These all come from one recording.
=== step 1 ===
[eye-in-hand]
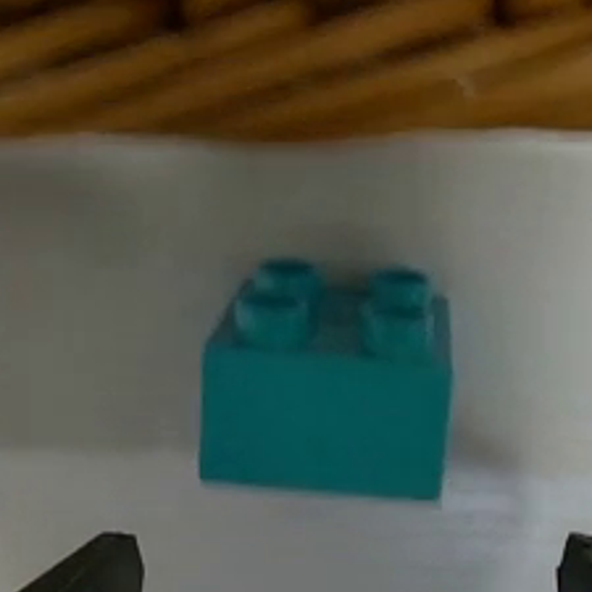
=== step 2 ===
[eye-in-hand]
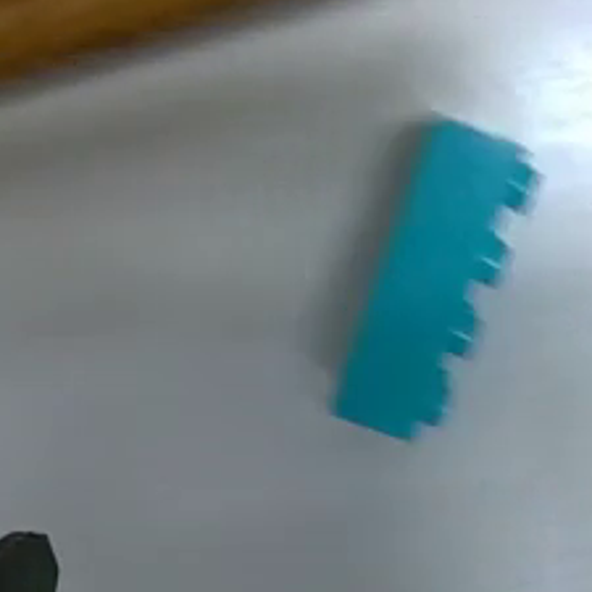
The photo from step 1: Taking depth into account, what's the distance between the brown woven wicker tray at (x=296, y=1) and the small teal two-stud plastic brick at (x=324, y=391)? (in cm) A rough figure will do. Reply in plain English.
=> Measured point to point, the brown woven wicker tray at (x=296, y=1) and the small teal two-stud plastic brick at (x=324, y=391) are 5 centimetres apart.
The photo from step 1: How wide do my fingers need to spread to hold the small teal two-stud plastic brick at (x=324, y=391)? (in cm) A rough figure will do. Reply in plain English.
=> For the small teal two-stud plastic brick at (x=324, y=391), the width is 3 centimetres.
